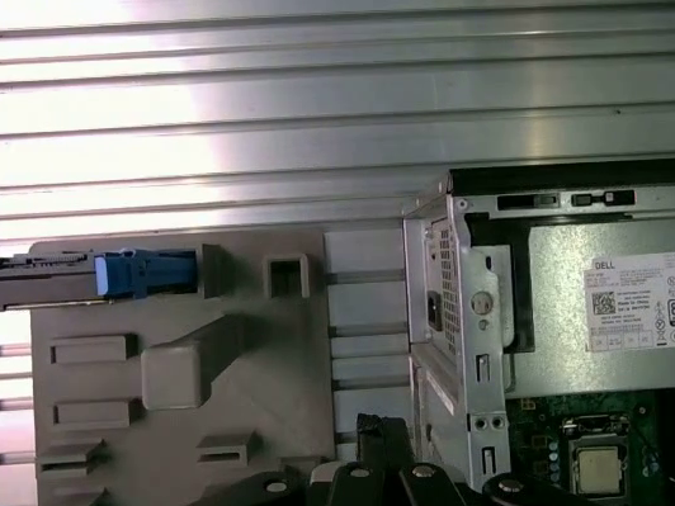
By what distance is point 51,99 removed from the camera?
383 mm

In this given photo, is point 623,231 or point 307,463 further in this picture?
point 307,463

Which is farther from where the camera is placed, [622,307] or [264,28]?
[264,28]

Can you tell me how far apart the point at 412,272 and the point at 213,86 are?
206 mm

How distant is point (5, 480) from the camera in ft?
1.246

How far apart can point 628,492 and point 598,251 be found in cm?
23.8

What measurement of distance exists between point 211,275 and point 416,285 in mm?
147

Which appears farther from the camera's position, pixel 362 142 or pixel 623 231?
pixel 362 142

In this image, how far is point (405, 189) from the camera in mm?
380

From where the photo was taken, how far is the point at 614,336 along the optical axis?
220 millimetres

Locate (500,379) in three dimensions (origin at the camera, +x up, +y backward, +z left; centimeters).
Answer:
(-5.2, -20.6, -6.7)

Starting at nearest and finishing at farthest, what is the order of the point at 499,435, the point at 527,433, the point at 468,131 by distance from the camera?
the point at 499,435, the point at 527,433, the point at 468,131

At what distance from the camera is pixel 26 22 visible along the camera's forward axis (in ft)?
1.258

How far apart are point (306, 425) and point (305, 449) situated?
18 millimetres

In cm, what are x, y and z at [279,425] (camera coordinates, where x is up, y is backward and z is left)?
(-12.7, -37.3, 4.2)

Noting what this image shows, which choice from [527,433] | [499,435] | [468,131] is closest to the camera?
[499,435]

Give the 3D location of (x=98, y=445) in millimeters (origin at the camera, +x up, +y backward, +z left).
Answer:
(-138, -366, 171)

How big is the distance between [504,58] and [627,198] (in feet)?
0.699

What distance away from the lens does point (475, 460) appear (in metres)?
0.205

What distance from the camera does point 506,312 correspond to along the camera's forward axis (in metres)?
0.208

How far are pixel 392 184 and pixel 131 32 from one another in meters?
0.232

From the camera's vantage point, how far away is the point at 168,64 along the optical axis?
0.382m

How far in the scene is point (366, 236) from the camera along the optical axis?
14.95 inches
